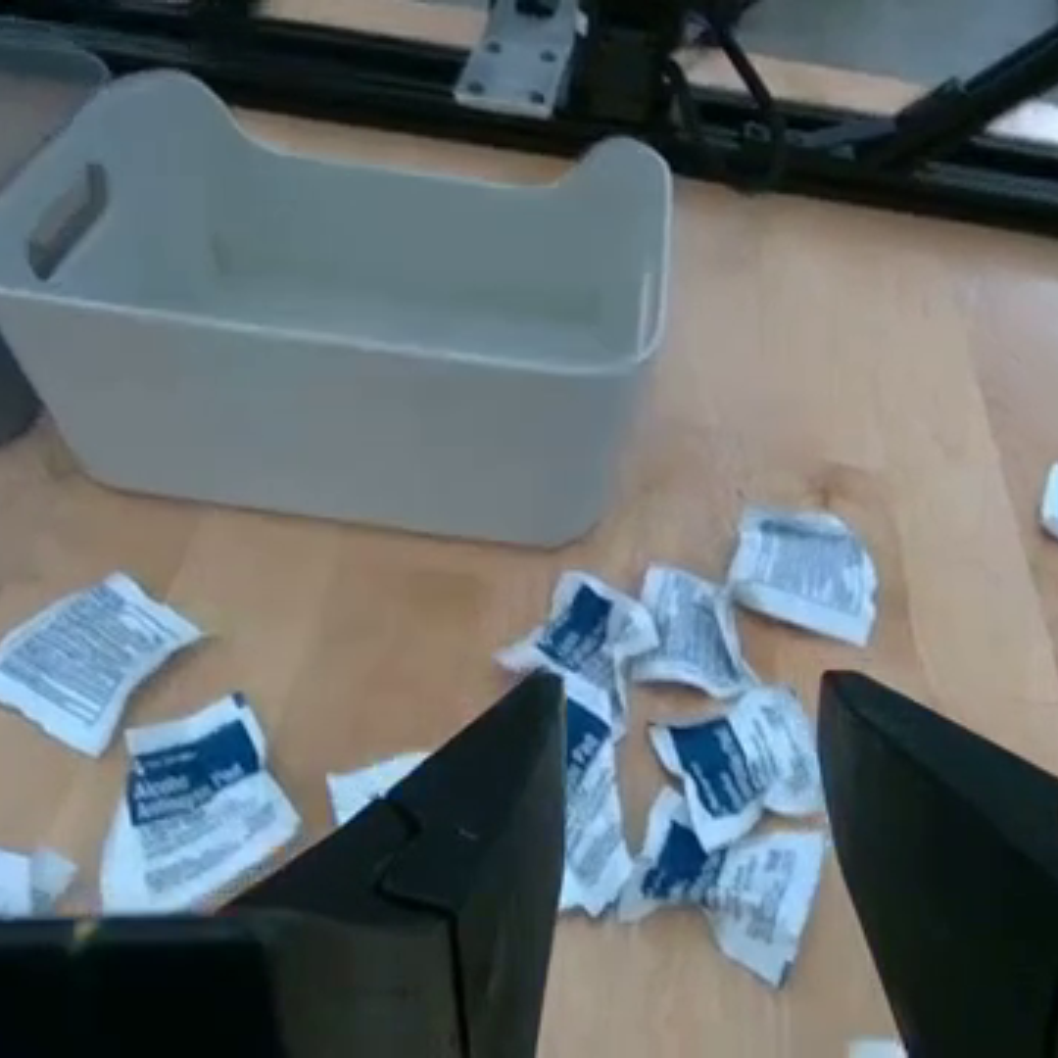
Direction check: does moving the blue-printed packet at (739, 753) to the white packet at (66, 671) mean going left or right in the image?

left

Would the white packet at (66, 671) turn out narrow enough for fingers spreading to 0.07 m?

yes

